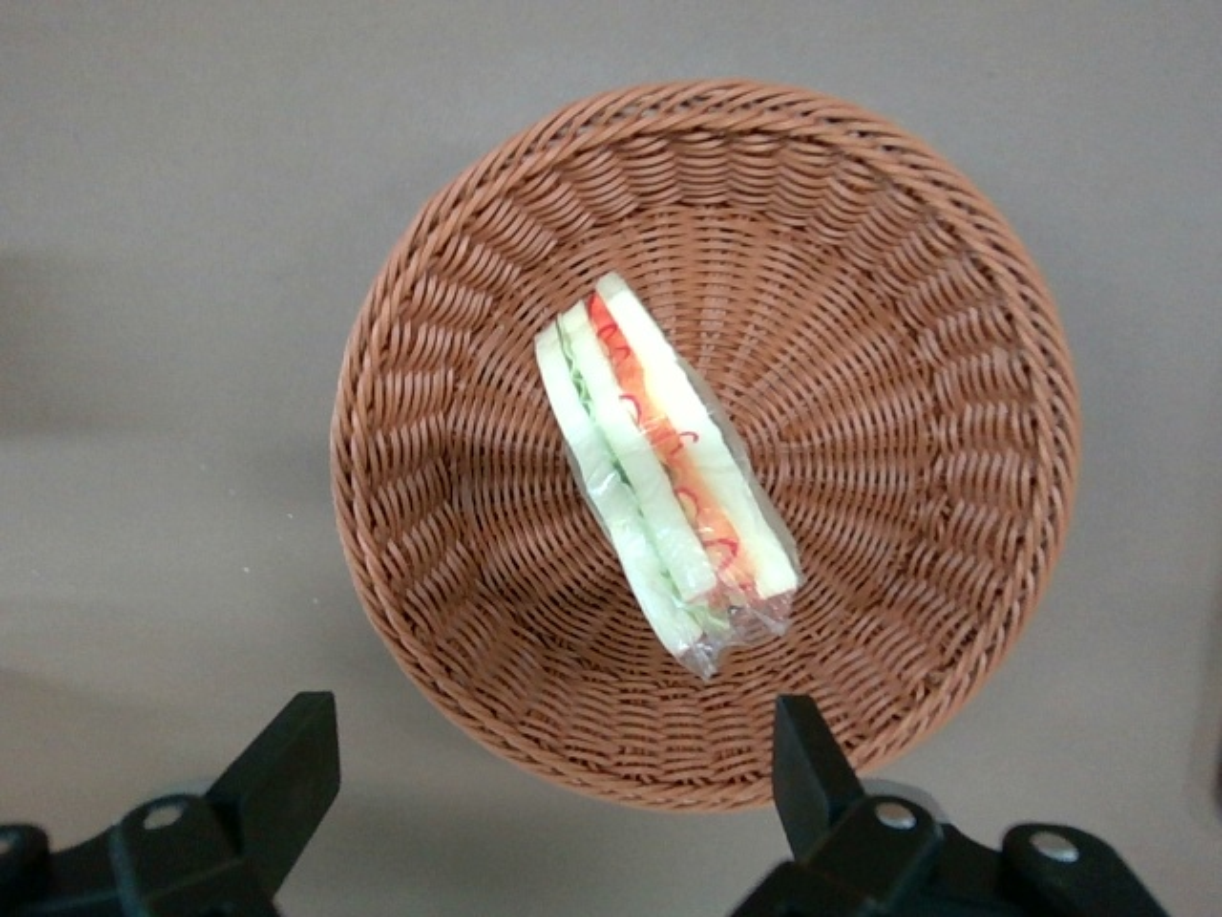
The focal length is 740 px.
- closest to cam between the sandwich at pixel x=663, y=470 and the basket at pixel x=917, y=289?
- The sandwich.
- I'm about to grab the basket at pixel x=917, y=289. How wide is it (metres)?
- 0.290 m.
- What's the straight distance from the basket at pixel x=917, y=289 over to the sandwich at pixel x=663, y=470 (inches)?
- 5.7 in.
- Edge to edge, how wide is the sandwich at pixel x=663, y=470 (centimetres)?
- 5.4 cm.
